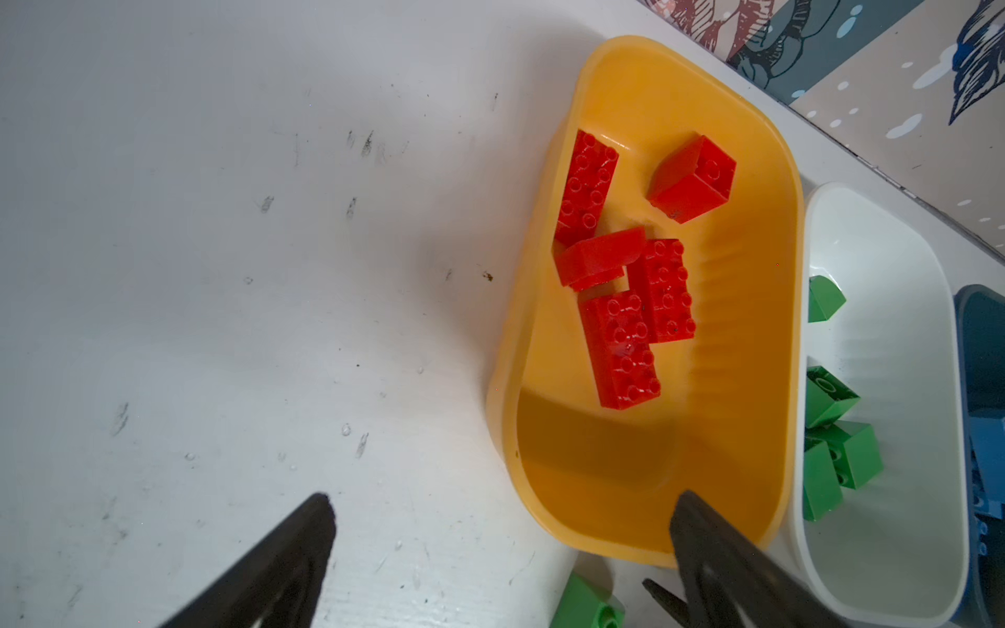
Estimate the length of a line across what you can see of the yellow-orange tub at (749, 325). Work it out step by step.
Actual size ~ 24.5 cm
Edges: (642, 564), (648, 39)
Size in pixels = sqrt((648 - 642)**2 + (564 - 39)**2) = 525 px
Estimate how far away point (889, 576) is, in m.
0.232
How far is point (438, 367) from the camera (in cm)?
19.7
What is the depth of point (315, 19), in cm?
20.3
